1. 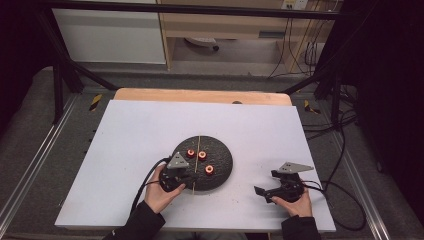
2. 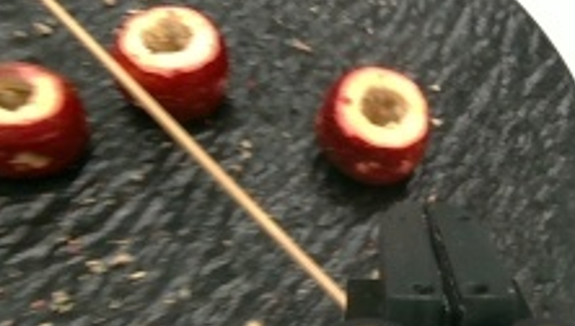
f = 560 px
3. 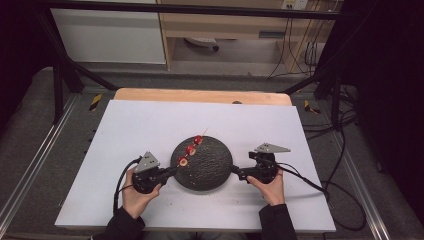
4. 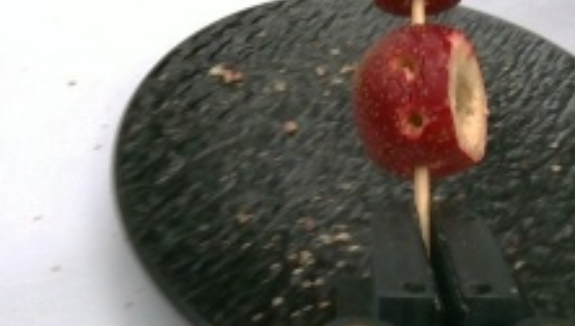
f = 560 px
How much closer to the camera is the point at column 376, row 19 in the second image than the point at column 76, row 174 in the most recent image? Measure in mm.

32 mm

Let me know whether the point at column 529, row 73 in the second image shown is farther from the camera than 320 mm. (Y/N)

N

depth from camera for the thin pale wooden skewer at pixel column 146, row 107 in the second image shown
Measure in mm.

157 mm

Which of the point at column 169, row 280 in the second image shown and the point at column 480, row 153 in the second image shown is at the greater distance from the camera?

The point at column 480, row 153 in the second image shown

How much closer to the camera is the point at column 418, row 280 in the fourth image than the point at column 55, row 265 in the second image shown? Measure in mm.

57 mm

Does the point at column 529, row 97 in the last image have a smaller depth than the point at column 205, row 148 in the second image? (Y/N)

N

